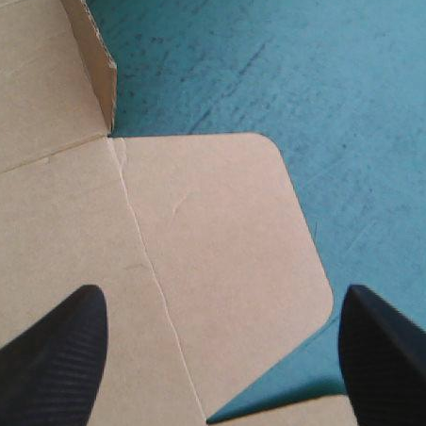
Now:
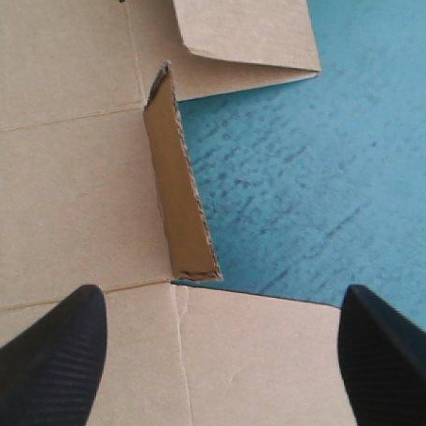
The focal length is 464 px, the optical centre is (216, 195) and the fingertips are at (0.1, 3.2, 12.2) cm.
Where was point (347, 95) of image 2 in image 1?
out of view
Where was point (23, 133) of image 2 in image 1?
out of view
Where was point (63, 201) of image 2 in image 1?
[1, 81]
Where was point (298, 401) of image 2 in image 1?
[235, 218]
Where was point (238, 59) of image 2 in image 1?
out of view
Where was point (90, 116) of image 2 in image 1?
[12, 3]
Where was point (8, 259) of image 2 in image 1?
out of view
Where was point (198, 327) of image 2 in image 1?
[138, 171]
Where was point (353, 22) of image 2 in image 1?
out of view
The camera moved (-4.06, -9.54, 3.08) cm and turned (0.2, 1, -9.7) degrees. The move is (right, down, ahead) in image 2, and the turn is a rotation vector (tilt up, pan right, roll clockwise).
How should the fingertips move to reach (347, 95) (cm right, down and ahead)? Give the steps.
In image 1: out of view, so can't triangulate
Estimated depth ≈ 26.8 cm
Right of the camera = (x − centre x) × depth / focal length = (347 − 216) × 26.8 / 464 = 7.6 cm
Down from the camera = (y − centre y) × depth / focal length = (95 − 195) × 26.8 / 464 = -5.8 cm
Offset = (right, down, depth) − fingertips = (7.6, -5.8, 26.8) − (0.1, 3.2, 12.2) = (7.5, -9.0, 14.6) cm
Between the fingers? no
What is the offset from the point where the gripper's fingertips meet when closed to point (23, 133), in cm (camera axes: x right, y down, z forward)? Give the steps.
In image 1: out of view, so can't triangulate
Estimated depth ≈ 26.3 cm
Right of the camera = (x − centre x) × depth / focal length = (23 − 216) × 26.3 / 464 = -10.9 cm
Down from the camera = (y − centre y) × depth / focal length = (133 − 195) × 26.3 / 464 = -3.5 cm
Offset = (right, down, depth) − fingertips = (-10.9, -3.5, 26.3) − (0.1, 3.2, 12.2) = (-11.0, -6.7, 14.1) cm
Between the fingers? no
